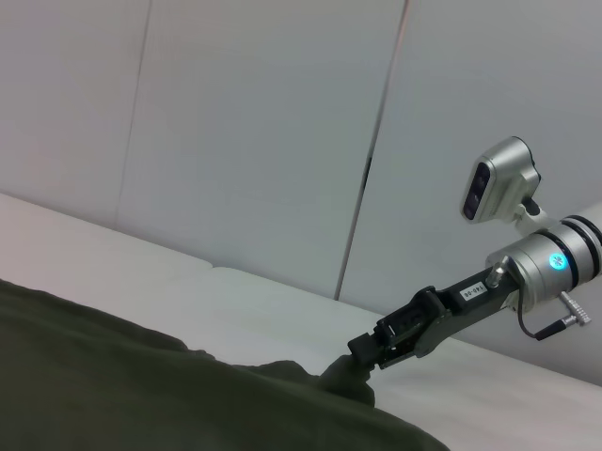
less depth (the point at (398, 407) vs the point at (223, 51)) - The point at (398, 407)
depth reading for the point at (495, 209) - 55.5 centimetres
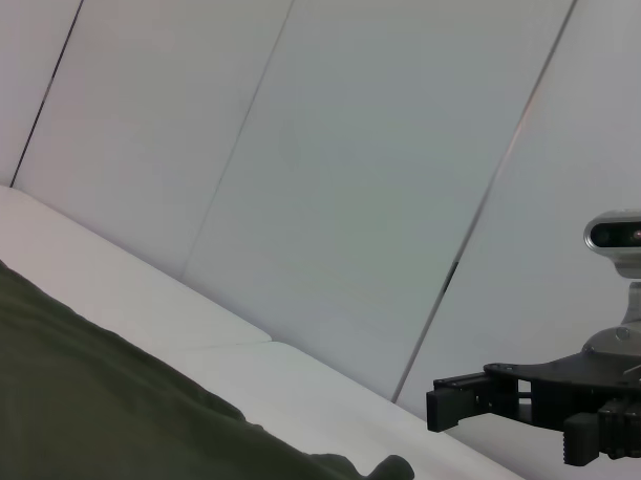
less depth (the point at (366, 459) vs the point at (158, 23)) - The point at (366, 459)
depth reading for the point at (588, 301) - 77.6 centimetres
